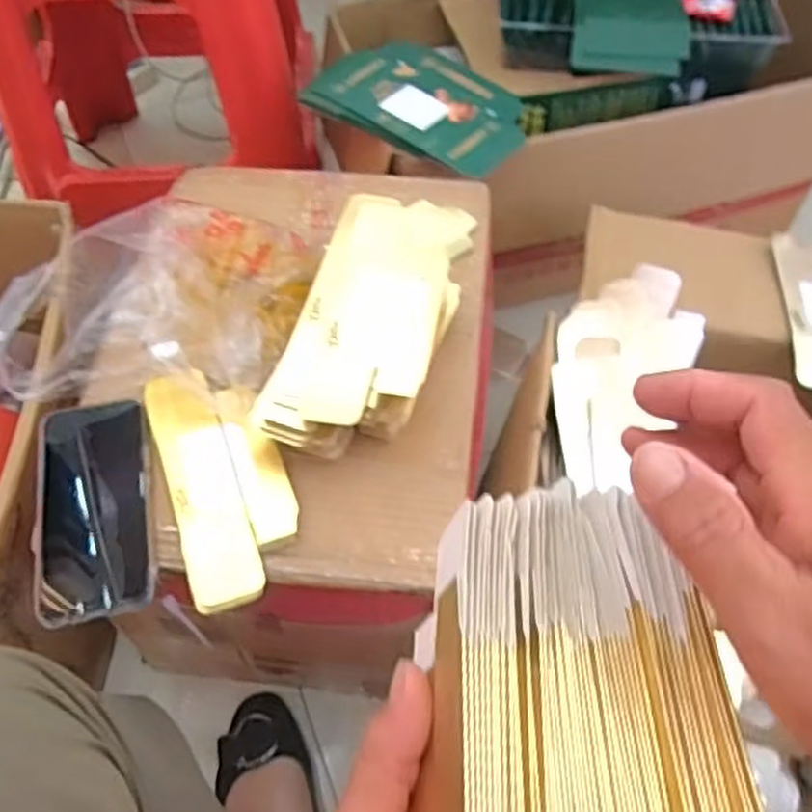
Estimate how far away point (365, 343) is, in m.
0.55
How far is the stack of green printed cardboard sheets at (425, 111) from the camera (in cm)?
80.8
